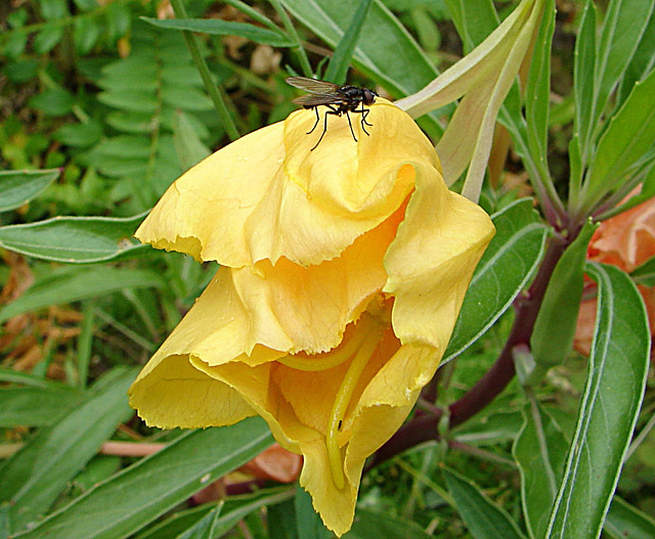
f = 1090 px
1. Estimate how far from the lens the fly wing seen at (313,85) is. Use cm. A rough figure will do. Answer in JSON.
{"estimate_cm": 10}
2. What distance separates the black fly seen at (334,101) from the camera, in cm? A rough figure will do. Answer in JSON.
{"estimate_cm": 10}
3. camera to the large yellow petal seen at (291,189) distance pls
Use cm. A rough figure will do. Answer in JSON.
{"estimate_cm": 9}
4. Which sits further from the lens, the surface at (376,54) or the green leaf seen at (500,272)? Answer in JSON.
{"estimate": "surface at (376,54)"}
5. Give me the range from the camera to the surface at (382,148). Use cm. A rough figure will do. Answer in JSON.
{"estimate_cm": 9}
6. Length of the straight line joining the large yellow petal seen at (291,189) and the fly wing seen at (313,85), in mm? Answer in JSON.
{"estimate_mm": 15}
